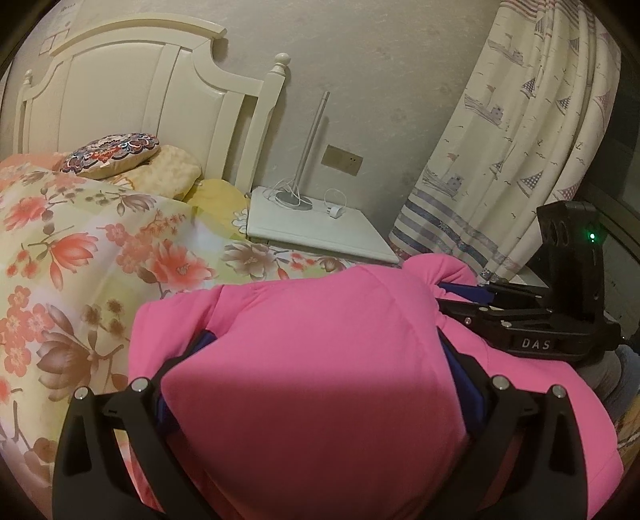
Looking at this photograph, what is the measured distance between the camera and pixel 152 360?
91mm

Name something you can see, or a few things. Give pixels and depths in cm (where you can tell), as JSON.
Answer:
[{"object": "nightstand", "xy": [320, 232], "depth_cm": 79.7}, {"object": "flowered quilt", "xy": [80, 260]}]

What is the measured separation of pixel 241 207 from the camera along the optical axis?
0.78 meters

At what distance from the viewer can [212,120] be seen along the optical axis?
750 millimetres

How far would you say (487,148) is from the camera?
0.68 metres

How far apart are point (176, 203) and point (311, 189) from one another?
0.80 meters

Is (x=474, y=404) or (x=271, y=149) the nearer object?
(x=474, y=404)

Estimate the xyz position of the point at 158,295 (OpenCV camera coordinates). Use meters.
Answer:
(-0.157, 0.030, 0.207)

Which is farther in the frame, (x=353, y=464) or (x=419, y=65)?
(x=419, y=65)

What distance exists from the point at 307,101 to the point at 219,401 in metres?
1.00

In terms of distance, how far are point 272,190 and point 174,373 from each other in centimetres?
96.3

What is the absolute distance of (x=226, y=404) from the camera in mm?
73

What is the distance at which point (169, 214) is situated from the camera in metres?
0.28

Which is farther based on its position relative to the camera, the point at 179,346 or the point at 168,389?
the point at 179,346

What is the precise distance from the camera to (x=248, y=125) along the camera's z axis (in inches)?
31.72

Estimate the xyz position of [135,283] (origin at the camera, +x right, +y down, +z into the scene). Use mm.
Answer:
(-173, 17, 190)

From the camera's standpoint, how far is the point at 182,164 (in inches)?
27.71

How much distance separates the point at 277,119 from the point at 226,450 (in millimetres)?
1004
